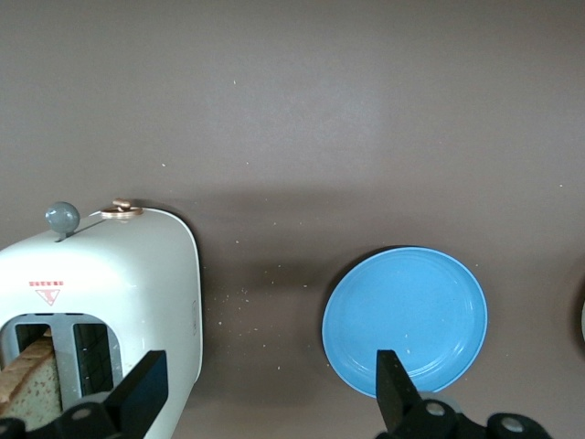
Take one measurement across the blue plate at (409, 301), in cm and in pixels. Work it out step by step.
Actual size: about 19.8 cm
Edge pixels: (322, 327), (486, 313)
Size in the image = sqrt((486 - 322)^2 + (327 - 313)^2) = 165 px
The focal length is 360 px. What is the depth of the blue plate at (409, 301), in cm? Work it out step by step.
Depth = focal length * actual size / size in the image = 360 * 19.8 / 165 = 43.2 cm
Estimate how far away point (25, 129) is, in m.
0.384
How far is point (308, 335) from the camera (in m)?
0.443
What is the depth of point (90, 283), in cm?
25.3
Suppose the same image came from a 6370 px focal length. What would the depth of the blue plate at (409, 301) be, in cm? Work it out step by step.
Depth = focal length * actual size / size in the image = 6370 * 19.8 / 165 = 764.4 cm
